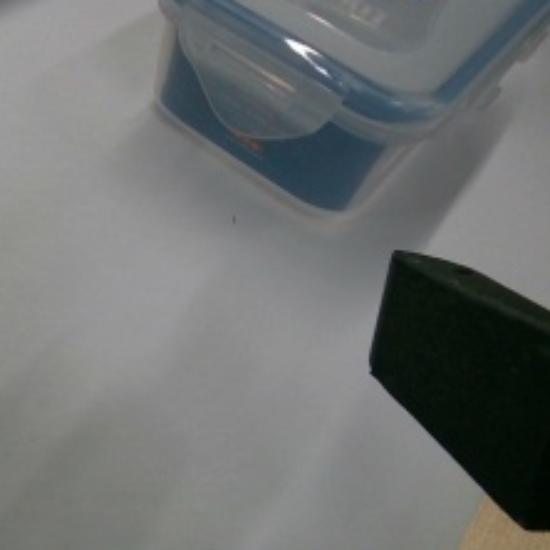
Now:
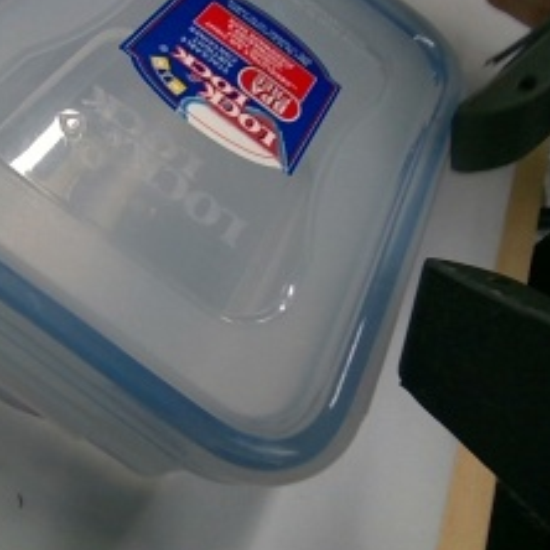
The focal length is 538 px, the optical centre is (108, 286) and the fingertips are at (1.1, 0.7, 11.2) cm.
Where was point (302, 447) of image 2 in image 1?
[438, 97]
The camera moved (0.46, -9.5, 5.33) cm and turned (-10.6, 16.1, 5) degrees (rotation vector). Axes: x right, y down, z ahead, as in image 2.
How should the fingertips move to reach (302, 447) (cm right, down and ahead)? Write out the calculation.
In image 1: (438, 97)
Lens distortion: small
Without the rotation = (438, 97) rotated by (10.6, -16.1, -5) degrees = (254, -15)
Disparity in y = -15 - 447 = -462 px
Pixels from centre = -15 - 286 = -301 px
Depth = (focal length × move down - pixels from centre × move ahead) / disparity = (538 × (-9.5) - (-301) × 5.33) / (-462) = (-5111 - (-1604.33)) / (-462) = -3506.67 / (-462) = 7.6 cm
Right of the camera = (x - centre x) × depth / focal length = (302 - 108) × 7.6 / 538 = 2.7 cm
Down from the camera = (y - centre y) × depth / focal length = (447 - 286) × 7.6 / 538 = 2.3 cm
Offset = (right, down, depth) - fingertips = (2.7, 2.3, 7.6) - (1.1, 0.7, 11.2) = (1.6, 1.6, -3.6) cm
Between the fingers? maybe
